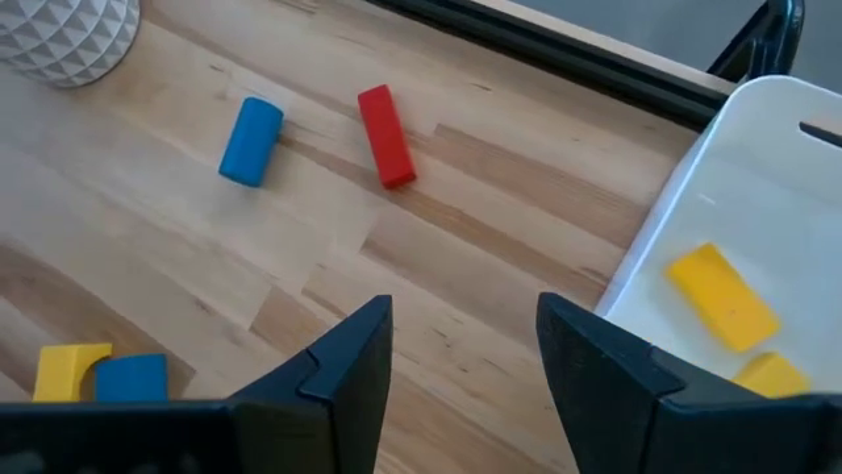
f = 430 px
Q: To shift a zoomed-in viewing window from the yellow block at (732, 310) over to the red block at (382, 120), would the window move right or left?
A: left
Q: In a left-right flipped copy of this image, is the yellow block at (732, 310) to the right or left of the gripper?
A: left
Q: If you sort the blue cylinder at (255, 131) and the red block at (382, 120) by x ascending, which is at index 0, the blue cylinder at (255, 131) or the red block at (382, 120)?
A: the blue cylinder
